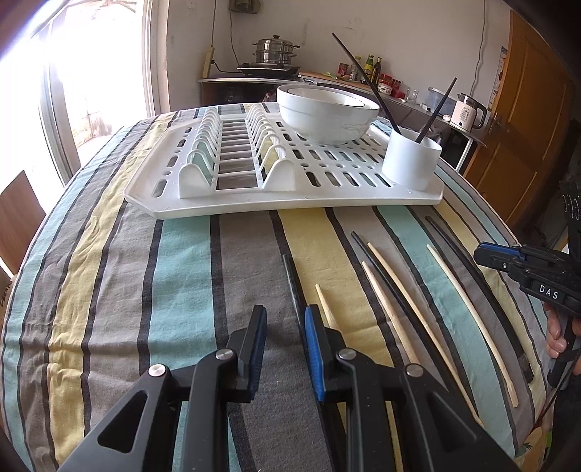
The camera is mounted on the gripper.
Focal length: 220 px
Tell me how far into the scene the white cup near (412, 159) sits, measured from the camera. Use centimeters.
About 21.0 centimeters.
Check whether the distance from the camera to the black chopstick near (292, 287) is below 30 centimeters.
Yes.
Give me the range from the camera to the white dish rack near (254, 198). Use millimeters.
About 191 millimeters.
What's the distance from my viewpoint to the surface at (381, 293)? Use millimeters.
About 149 millimeters.
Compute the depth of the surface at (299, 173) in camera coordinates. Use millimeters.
About 233 millimeters.
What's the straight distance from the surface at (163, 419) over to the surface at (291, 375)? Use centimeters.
About 7.7 centimeters.
